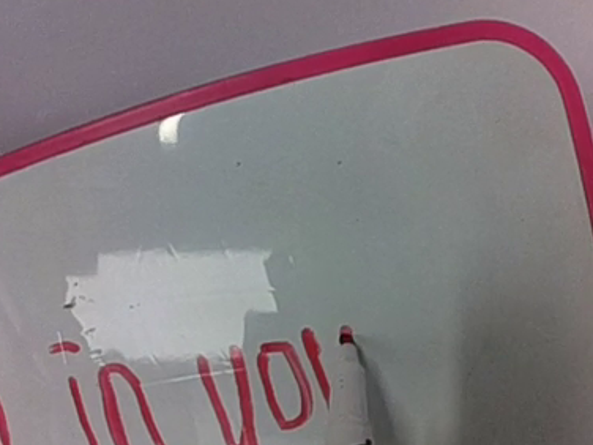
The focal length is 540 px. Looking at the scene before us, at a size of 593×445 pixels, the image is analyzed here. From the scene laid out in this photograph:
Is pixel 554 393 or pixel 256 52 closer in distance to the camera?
pixel 554 393

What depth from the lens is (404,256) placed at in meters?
0.13

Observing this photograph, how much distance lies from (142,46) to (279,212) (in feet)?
1.83

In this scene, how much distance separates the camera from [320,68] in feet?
0.42

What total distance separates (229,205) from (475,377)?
2.96 inches

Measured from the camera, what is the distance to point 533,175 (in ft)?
0.40

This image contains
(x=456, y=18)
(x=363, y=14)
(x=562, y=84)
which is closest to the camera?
(x=562, y=84)

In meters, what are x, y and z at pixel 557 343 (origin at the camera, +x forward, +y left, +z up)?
(0.124, -0.066, -0.030)

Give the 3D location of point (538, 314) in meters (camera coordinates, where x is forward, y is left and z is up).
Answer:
(0.124, -0.060, -0.023)

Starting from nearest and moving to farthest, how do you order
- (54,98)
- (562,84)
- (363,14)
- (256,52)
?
(562,84), (363,14), (256,52), (54,98)

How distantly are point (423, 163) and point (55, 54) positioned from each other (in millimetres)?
686

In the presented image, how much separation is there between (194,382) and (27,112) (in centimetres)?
77.6

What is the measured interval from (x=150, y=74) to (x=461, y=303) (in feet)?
1.96

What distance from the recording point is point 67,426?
144mm

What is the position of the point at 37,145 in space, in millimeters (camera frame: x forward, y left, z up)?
(138, 72, 21)

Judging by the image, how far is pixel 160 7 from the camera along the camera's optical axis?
0.57 metres

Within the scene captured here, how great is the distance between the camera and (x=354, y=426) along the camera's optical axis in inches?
4.11

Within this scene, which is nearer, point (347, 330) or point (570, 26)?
point (347, 330)

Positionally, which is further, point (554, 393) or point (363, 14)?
point (363, 14)

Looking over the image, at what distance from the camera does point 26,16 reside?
64.2cm

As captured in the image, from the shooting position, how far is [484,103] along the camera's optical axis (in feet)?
0.41

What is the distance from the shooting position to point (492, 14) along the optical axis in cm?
45.4

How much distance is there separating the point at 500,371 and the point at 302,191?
67 mm
